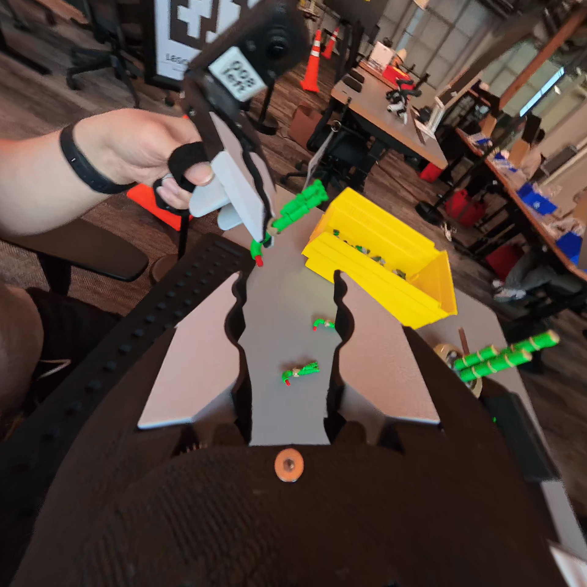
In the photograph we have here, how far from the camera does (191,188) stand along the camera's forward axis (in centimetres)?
20.1

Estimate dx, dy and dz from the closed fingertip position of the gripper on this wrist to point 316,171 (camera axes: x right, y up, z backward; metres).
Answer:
(0.203, 1.067, -2.025)

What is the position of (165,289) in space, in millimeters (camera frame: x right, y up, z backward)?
(-170, 6, -328)

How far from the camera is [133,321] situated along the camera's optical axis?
28.9cm

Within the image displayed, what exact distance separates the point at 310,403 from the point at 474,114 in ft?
20.134

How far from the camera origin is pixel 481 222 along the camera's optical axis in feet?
12.157

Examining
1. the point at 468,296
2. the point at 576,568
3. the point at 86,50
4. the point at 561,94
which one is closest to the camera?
the point at 576,568

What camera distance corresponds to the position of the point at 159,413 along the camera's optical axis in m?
0.064

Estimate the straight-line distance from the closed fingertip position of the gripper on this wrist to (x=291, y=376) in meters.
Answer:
0.240

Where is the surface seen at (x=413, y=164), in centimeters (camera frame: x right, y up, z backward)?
(77.6, 83.4, -159.7)

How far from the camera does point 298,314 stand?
16.72 inches

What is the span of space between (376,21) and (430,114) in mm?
5020

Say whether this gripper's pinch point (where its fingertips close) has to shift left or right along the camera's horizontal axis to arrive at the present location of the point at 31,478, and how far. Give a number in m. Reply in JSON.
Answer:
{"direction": "left", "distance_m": 0.202}

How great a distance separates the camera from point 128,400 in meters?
0.067

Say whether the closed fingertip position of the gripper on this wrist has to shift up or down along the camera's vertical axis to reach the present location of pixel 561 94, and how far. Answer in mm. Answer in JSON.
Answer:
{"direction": "up", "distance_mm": 3793}

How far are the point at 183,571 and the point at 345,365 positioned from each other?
2.16 inches

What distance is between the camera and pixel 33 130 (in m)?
1.313

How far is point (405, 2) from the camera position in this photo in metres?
4.799

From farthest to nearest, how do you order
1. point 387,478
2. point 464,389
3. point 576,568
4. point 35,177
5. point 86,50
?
point 86,50, point 576,568, point 35,177, point 464,389, point 387,478

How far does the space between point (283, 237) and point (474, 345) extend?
20.60 inches

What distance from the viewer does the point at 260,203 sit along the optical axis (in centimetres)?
17.4

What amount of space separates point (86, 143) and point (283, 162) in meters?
2.336

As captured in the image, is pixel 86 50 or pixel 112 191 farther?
pixel 86 50

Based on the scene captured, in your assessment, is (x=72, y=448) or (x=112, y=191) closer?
(x=72, y=448)

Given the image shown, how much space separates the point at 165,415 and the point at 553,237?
2639 millimetres

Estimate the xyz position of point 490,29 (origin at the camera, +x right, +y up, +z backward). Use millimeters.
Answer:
(3866, 5181, -4839)

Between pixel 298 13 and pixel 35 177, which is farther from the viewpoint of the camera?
pixel 35 177
